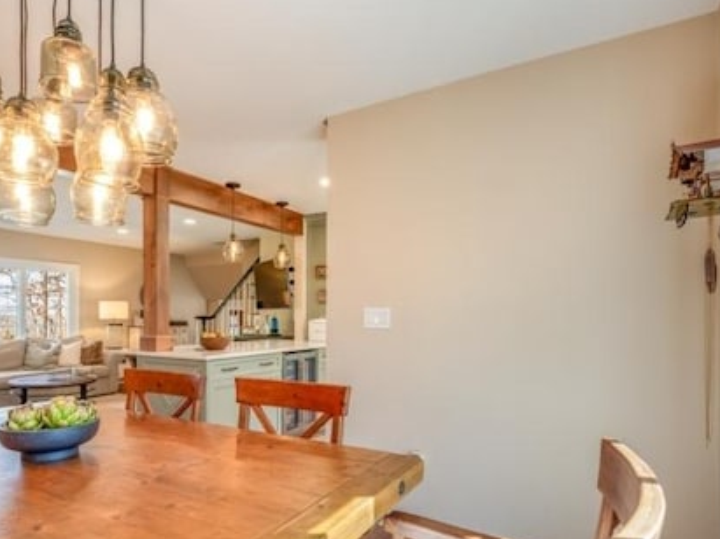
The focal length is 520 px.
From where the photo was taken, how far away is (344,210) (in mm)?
3124

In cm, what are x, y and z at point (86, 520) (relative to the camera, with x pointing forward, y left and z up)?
(106, 58, -53)

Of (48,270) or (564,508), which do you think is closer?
(564,508)

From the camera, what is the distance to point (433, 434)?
9.24ft

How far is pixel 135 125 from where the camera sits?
157cm

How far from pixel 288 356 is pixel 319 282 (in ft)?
5.87

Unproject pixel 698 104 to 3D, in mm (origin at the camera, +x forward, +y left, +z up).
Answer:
(2323, -1363, 684)

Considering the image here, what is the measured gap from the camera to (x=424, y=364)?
2853mm

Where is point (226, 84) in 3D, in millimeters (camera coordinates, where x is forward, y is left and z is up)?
(2677, 713, 985)

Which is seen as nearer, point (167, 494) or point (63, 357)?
point (167, 494)

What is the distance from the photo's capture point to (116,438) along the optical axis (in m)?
1.72

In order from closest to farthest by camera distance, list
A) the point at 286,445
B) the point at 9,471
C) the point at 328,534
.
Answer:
1. the point at 328,534
2. the point at 9,471
3. the point at 286,445

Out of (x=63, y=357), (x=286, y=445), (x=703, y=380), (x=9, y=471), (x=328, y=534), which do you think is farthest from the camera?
(x=63, y=357)

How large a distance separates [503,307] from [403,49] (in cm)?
131

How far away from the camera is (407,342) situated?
2908 millimetres

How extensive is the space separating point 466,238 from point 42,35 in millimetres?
2204

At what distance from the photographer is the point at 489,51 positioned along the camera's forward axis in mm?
2489

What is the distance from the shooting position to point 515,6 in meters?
2.12

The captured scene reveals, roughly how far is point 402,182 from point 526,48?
2.93 feet

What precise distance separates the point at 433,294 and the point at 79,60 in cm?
199

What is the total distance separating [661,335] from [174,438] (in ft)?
6.53

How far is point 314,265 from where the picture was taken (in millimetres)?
6354

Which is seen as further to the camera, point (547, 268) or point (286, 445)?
point (547, 268)
